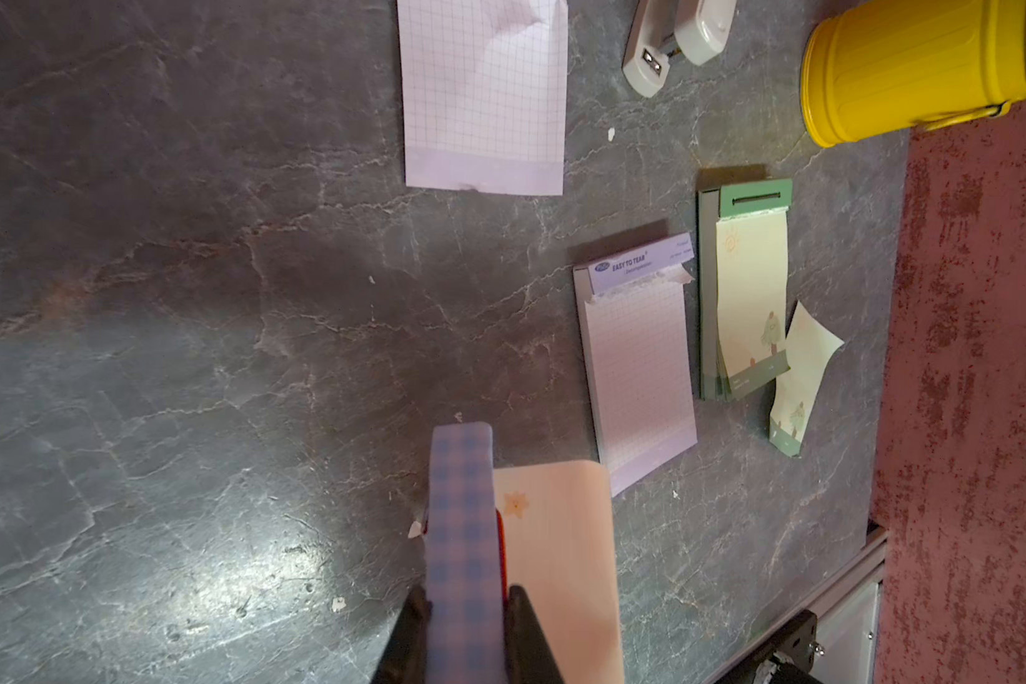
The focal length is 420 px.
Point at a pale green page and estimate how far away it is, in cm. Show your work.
Position in the image: (813, 342)
Edges: (780, 449), (820, 324)
Span in the image = sqrt((820 - 780)**2 + (449 - 324)**2) = 131 px
Actual span ~ 11.9 cm
Depth = focal length * actual span / span in the image = 420 * 11.9 / 131 = 38.2 cm
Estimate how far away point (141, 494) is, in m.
0.162
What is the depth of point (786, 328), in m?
0.379
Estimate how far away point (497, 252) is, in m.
0.224
